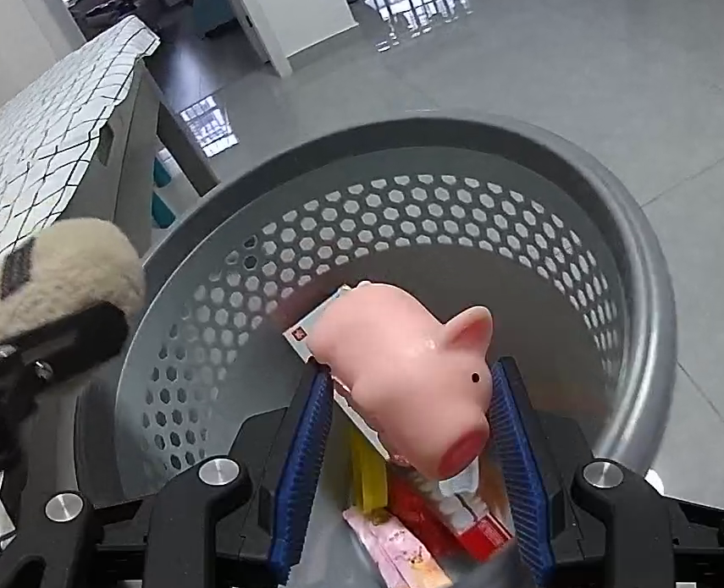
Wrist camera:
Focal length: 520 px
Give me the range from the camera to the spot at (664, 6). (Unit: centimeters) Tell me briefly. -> Depth: 160.3 centimeters.
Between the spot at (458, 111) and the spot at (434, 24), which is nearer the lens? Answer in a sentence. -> It's the spot at (458, 111).
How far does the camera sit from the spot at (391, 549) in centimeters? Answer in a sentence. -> I'd say 33.7 centimeters.
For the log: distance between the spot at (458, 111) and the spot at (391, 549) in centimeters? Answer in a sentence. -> It's about 28.9 centimeters.
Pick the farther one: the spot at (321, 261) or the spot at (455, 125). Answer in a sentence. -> That's the spot at (321, 261).
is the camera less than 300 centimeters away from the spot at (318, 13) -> Yes
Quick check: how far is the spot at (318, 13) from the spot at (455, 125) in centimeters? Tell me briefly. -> About 226.8 centimeters, straight-line.
